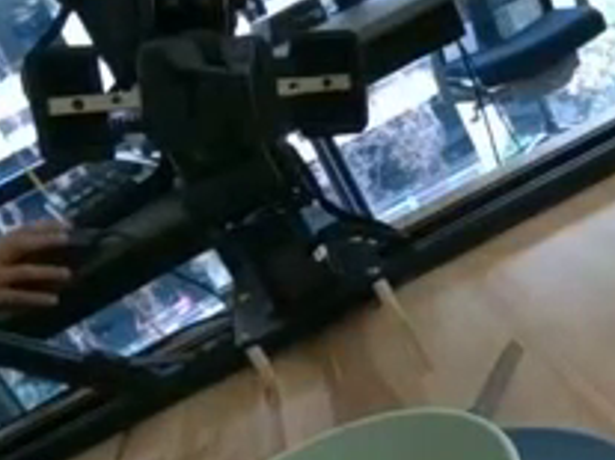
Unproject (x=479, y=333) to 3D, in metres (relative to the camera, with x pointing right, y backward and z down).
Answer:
(0.109, -0.599, 0.065)

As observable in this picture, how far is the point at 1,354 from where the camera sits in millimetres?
732

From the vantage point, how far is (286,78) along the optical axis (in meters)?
0.602

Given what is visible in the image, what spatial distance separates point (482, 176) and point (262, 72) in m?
0.328

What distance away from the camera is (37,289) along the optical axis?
2.494 feet

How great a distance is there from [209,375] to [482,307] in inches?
9.29

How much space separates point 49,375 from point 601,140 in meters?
0.482

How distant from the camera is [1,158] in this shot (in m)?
3.628

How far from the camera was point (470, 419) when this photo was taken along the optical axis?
329mm

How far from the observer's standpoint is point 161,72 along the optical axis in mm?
550

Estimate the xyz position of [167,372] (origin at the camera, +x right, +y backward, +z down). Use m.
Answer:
(-0.105, -0.757, 0.111)

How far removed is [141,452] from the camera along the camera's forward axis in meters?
0.701

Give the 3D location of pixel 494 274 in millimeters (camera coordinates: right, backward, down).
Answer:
(135, -684, 32)

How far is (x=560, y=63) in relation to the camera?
3295 mm

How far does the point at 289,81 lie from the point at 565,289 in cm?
21.3

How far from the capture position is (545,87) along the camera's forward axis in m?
3.322
